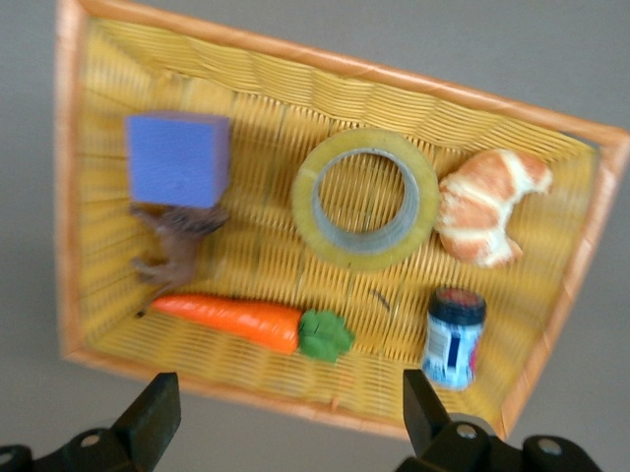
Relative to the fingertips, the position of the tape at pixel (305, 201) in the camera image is higher.
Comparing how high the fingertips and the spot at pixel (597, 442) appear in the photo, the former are higher.
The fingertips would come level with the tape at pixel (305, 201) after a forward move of 133 mm.
